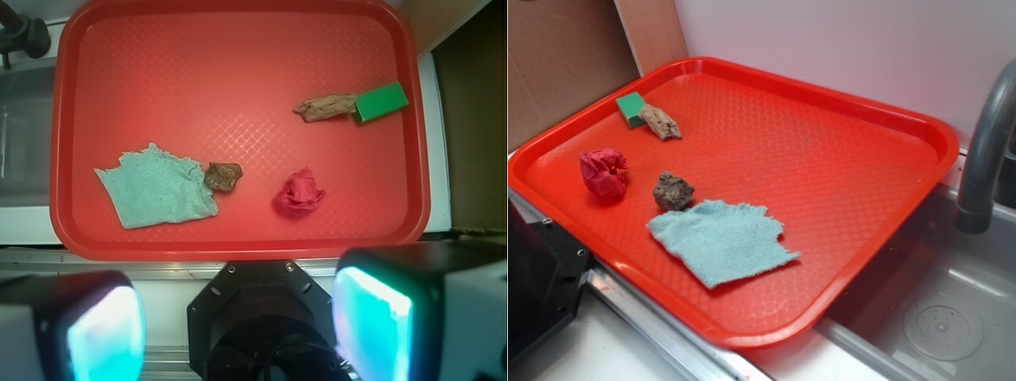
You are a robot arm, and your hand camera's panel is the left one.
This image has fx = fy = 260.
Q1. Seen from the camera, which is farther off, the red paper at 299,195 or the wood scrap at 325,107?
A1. The wood scrap

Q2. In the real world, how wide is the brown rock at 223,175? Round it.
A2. ~3 cm

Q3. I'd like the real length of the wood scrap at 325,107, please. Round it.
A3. ~6 cm

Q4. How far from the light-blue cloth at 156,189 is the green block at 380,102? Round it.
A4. ~26 cm

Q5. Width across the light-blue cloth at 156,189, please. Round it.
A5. ~10 cm

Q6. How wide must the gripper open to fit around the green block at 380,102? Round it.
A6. ~3 cm

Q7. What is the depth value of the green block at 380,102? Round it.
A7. ~28 cm

